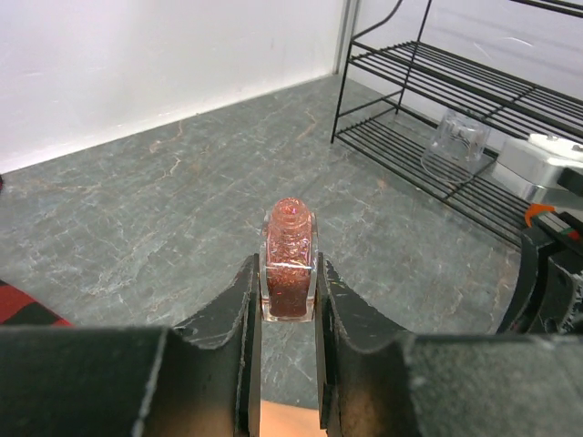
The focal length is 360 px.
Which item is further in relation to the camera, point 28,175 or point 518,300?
point 28,175

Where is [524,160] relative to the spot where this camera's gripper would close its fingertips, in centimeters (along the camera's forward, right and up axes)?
(3.1, 11.8, 4.8)

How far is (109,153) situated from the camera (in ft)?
1.768

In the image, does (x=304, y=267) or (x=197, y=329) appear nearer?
(x=197, y=329)

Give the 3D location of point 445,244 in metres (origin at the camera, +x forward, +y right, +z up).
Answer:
(0.462, 0.194, -0.033)

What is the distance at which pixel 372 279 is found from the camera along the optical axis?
41.0cm

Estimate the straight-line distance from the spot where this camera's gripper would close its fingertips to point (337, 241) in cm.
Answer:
30.4

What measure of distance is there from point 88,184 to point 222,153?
19.4cm

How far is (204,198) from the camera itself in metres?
0.484

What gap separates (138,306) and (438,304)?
31.8 centimetres

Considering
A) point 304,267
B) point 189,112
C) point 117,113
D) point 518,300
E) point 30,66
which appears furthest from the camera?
point 189,112

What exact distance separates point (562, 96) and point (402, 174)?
0.862 ft

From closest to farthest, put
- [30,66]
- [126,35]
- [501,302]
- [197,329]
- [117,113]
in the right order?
1. [197,329]
2. [501,302]
3. [30,66]
4. [126,35]
5. [117,113]

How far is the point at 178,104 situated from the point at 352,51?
0.448 m

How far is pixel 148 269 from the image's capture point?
391 mm

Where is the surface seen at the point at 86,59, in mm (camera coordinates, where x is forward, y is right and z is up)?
(502, -298, 228)

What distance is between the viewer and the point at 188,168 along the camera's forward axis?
0.528 meters

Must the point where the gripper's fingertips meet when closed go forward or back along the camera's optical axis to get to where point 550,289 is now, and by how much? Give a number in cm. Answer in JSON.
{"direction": "forward", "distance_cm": 5.2}

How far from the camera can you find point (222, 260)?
410 mm

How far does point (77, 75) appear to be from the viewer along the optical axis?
0.505m

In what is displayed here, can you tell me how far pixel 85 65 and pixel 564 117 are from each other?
2.473 feet

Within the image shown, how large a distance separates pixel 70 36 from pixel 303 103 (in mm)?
401

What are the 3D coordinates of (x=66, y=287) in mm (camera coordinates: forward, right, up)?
(365, -238, -70)

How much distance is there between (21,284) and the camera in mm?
364

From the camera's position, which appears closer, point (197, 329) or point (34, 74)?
point (197, 329)

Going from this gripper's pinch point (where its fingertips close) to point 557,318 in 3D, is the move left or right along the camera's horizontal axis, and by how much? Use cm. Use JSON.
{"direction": "right", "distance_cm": 14.8}

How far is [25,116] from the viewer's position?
0.487 meters
